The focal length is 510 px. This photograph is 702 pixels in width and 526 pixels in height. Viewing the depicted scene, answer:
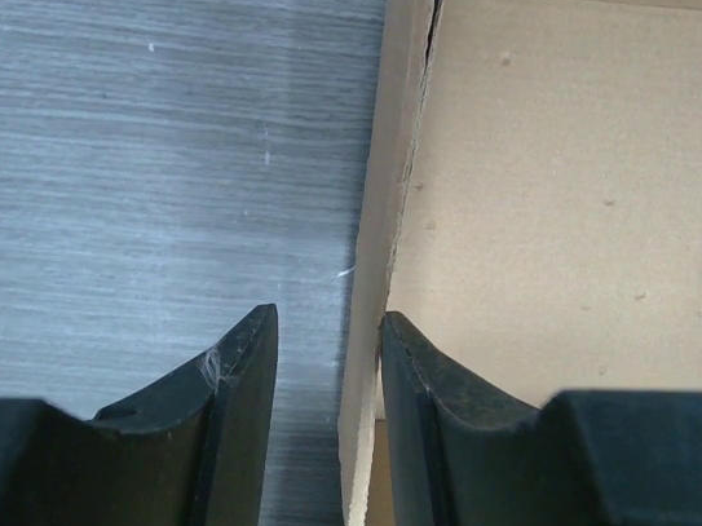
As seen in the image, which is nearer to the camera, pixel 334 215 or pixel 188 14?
pixel 188 14

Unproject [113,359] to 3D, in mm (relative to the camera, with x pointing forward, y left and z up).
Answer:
(220, 106, -43)

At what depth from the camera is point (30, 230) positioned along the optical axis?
0.20 m

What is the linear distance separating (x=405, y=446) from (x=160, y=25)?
6.24 inches

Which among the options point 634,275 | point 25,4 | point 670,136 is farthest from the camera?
point 634,275

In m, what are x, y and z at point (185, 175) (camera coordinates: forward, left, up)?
(0.191, 0.064, 0.034)

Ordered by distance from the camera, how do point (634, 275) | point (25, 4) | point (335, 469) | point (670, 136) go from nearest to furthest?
point (25, 4)
point (670, 136)
point (634, 275)
point (335, 469)

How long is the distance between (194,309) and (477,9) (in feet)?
0.52

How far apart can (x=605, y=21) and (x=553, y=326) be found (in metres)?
0.12

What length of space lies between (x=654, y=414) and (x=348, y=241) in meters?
0.17

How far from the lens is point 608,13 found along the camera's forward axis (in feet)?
0.57

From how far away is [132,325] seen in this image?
21.4cm

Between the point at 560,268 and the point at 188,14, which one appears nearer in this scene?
the point at 188,14

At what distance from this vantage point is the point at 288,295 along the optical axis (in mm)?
212

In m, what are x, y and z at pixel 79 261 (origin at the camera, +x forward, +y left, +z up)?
(0.202, 0.111, 0.001)

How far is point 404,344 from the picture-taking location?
0.11 m

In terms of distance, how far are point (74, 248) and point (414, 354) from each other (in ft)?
0.52

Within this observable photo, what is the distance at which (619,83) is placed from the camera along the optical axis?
18.2cm

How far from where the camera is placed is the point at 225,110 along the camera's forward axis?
0.18 meters

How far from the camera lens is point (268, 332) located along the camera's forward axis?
13.2 centimetres

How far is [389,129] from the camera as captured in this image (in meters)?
0.15

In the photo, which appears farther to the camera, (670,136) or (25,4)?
(670,136)

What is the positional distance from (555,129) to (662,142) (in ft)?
0.14
